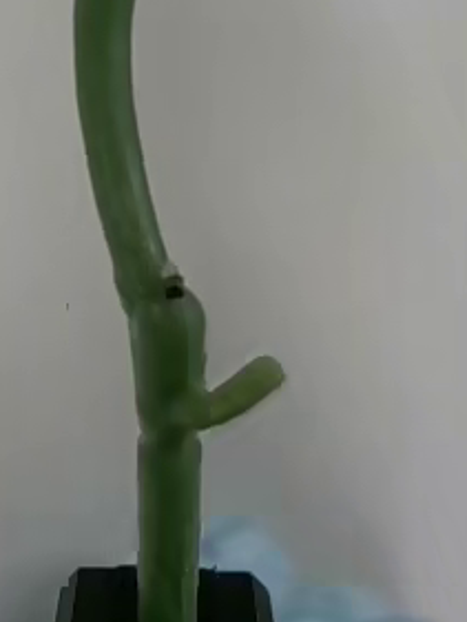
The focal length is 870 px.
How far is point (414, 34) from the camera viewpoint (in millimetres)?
336

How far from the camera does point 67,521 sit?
10.69 inches

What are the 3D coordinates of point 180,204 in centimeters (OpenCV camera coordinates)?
(-1.8, -3.6, 28.7)

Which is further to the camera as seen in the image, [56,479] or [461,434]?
[461,434]

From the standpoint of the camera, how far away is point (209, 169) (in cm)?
29.2

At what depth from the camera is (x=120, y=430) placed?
0.916ft

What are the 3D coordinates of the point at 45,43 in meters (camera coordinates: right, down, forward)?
(-0.059, -0.084, 0.261)

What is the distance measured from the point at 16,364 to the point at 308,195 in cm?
11.9

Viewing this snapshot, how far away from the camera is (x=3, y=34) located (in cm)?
25.4

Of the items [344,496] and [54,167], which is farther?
[344,496]

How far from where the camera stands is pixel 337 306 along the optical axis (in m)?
0.320

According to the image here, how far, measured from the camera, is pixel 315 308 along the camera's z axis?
1.033ft

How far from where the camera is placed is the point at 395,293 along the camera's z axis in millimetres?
333

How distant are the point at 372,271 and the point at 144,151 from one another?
10.0cm

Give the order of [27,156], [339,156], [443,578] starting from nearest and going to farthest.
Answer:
1. [27,156]
2. [339,156]
3. [443,578]

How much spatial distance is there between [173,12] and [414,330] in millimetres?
149

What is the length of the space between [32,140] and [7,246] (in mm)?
34
